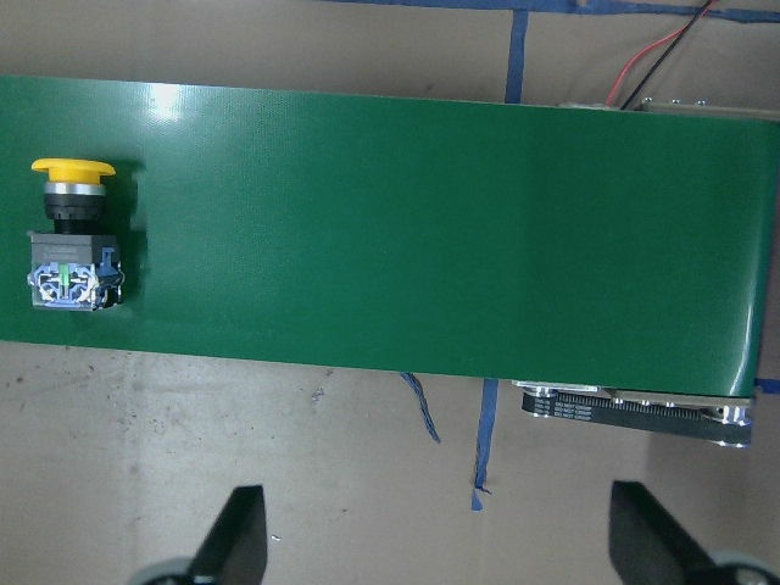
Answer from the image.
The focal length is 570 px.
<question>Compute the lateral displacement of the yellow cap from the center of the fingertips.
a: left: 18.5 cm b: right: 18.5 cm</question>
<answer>a: left: 18.5 cm</answer>
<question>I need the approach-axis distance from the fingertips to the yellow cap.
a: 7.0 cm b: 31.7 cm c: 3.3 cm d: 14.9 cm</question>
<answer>d: 14.9 cm</answer>
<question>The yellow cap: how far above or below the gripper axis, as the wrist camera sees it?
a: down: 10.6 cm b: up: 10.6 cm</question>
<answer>b: up: 10.6 cm</answer>
